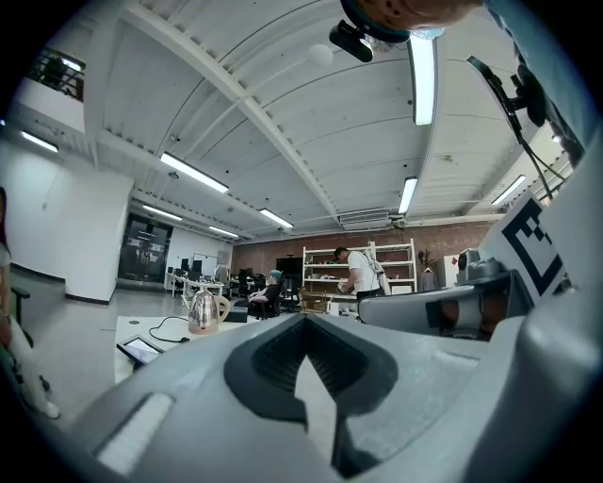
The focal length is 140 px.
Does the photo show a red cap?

no

Which is closer to where the photo was taken from, the spot at (387, 229) or the spot at (194, 233)? Reply in plain English.

Depth-wise, of the spot at (387, 229) and the spot at (194, 233), the nearer is the spot at (387, 229).

Point to a kettle, then give the depth in m.

(203, 313), 0.57 metres

